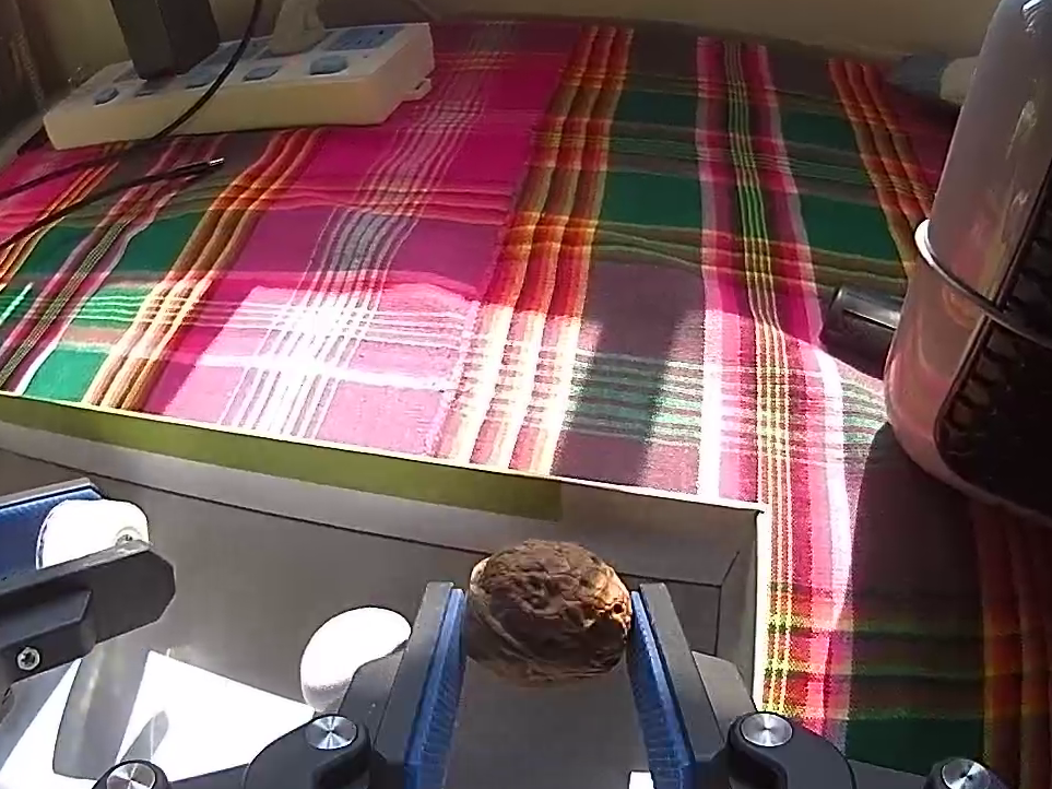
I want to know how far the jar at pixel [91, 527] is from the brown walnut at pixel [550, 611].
10.0 cm.
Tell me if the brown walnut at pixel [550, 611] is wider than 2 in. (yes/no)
No.
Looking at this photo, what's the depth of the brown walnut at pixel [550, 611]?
10.7 cm.
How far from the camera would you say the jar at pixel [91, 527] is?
12.2 cm.
